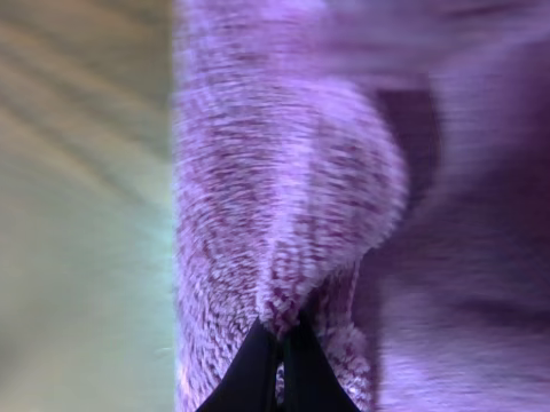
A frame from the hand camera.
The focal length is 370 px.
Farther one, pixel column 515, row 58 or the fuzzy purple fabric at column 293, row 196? the fuzzy purple fabric at column 293, row 196
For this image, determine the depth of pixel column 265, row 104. 9.5 cm
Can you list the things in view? Purple fabric, dark gripper tips, a blurry pale surface
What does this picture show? A close-up of dark gripper tips at a fold of fuzzy purple fabric, with a blurry pale surface to the left.
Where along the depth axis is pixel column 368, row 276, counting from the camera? 10.1 cm
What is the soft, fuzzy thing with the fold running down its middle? It looks like a piece of purple fabric, perhaps a towel or cloth.
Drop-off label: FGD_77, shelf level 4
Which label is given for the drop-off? FGD_77
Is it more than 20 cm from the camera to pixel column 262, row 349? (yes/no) no
